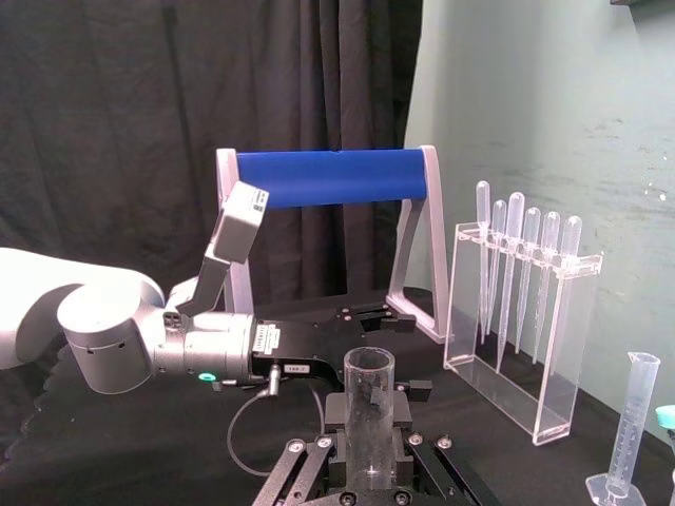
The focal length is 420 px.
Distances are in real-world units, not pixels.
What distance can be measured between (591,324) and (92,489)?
2.653 feet

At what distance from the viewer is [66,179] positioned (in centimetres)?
108.0

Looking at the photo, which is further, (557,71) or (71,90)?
(71,90)

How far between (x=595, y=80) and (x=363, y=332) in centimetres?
66.4

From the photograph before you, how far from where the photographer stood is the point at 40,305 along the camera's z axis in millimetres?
332

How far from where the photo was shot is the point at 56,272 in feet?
1.147

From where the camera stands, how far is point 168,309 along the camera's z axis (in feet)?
1.052

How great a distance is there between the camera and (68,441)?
42.0 centimetres

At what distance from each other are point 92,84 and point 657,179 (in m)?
1.217

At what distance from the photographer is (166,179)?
1114mm

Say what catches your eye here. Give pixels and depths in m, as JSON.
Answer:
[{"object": "tube", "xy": [369, 423], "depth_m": 0.142}]

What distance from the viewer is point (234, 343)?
13.20 inches

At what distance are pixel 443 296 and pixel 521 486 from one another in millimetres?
278

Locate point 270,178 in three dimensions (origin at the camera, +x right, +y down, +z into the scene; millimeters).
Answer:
(-85, -97, 498)

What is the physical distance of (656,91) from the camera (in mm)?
623

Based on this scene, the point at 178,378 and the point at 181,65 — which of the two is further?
the point at 181,65

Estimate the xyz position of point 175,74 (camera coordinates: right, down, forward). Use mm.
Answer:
(-421, -470, 1045)

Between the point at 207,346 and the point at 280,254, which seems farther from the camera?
the point at 280,254
